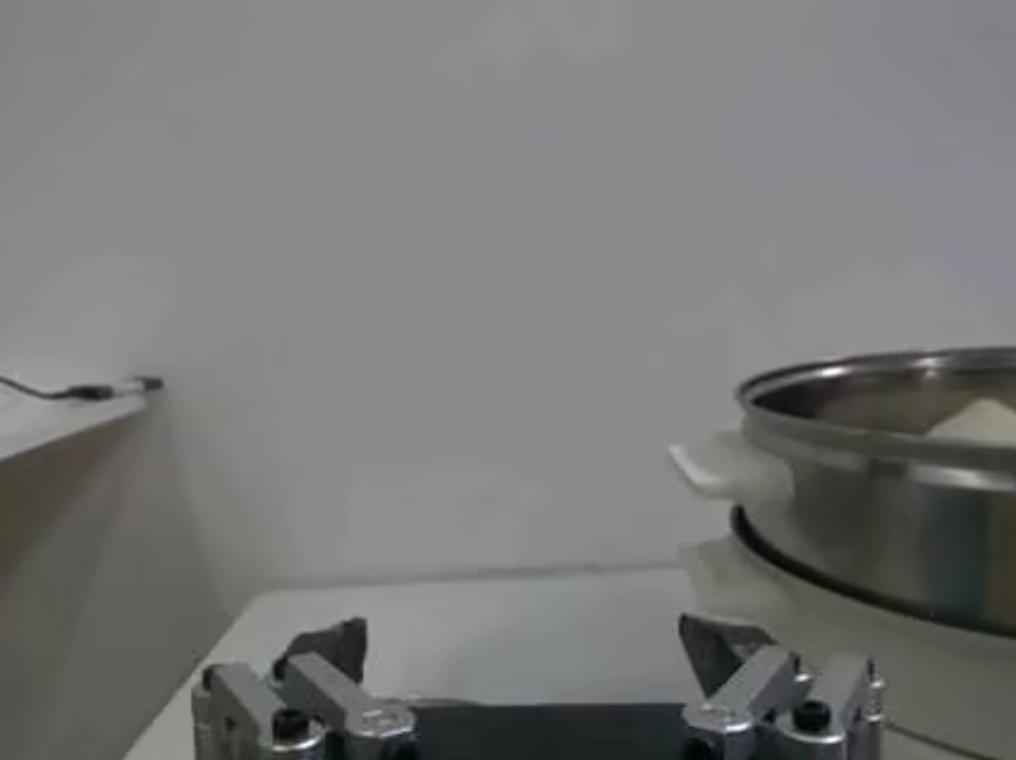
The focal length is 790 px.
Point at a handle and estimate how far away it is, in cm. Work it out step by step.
Position in the image: (730, 472)
Edge pixels: (677, 468), (787, 468)
Size in the image = 787 − 677 = 110 px
Real size ≈ 5.2 cm
Distance from the camera = focal length × real size ÷ size in the image = 790 × 5.2 ÷ 110 = 37.3 cm
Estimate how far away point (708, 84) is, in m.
0.677
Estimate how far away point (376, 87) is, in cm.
69.1
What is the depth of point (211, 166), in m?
0.712
